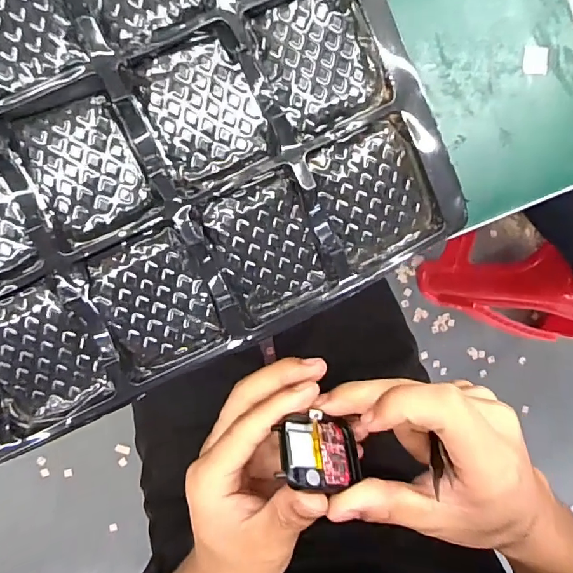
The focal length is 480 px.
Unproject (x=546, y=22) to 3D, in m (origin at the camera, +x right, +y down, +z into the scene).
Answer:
(0.164, -0.167, 0.305)

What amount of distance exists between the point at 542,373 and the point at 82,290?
118.6 centimetres

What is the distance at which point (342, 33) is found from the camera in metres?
0.191

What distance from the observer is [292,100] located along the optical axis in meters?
0.190

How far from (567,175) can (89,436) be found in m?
0.994

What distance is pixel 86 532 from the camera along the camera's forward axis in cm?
101.0

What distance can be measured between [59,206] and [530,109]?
0.287m

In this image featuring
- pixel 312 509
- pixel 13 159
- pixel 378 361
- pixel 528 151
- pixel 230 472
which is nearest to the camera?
pixel 13 159

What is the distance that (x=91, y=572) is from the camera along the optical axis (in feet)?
3.306

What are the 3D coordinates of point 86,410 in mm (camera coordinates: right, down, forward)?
(-81, 50, 195)

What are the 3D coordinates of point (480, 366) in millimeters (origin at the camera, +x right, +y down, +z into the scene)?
(448, 186, 1112)

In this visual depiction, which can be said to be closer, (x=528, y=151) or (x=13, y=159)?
(x=13, y=159)

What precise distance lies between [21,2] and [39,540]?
44.39 inches

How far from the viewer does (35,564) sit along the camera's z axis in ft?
3.292

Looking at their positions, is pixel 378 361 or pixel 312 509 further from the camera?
pixel 378 361

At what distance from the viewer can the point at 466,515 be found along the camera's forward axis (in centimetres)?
23.5

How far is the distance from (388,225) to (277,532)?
16.4 cm

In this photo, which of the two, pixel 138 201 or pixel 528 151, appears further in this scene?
pixel 528 151

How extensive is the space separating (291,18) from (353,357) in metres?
0.452

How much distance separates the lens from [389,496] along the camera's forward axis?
0.233 m

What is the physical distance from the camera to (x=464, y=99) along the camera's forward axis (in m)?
0.305

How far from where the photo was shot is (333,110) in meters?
0.194

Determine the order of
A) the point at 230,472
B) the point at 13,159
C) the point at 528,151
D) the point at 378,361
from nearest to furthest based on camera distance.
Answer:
the point at 13,159 → the point at 230,472 → the point at 528,151 → the point at 378,361
